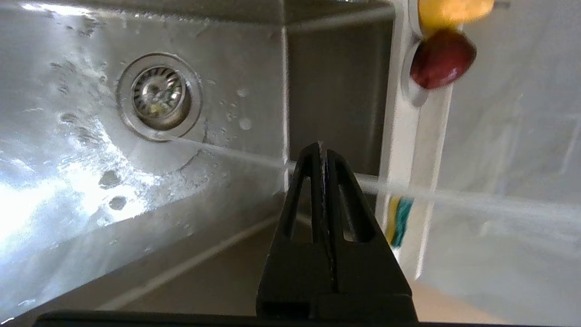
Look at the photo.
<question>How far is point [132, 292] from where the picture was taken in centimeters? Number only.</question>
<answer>42.2</answer>
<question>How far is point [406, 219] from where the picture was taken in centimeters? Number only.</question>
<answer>54.9</answer>
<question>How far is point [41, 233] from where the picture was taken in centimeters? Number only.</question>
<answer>34.0</answer>
